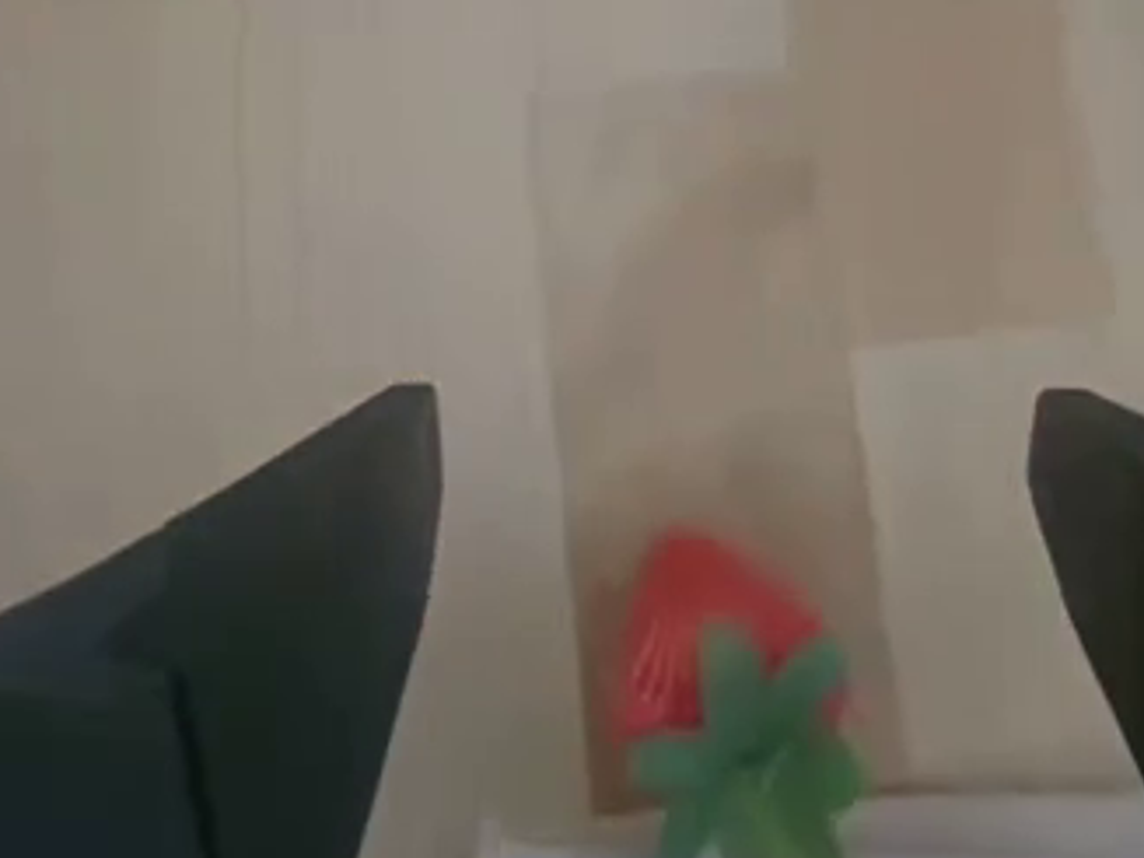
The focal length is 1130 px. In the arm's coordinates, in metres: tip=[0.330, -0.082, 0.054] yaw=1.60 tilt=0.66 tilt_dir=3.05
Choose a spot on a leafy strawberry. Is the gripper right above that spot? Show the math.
Leafy strawberry: at (701, 663)
Going straight down, the gripper lands at: (638, 510)
Offset right in the image ≈ 0.008 m
Offset up in the image ≈ -0.022 m
Image right, in the arm's axes = (cos(yaw), sin(yaw)) = (cos(1.60), sin(1.60)) = (-0.029, 1.000)
Image up, in the arm's axes = (-sin(yaw), cos(yaw)) = (-1.000, -0.029)
Move = offset right × image right + offset up × image up = 0.008 × (-0.029, 1.000) + (-0.022) × (-1.000, -0.029) = (0.022, 0.009) m
New position = tip + move = (0.330, -0.082) + (0.022, 0.009) = (0.352, -0.073) m
Length of the move = √(0.022² + 0.009²) = 0.024 m
Lined up (within 0.02 m)? 0.024 ≥ 0.02, so no
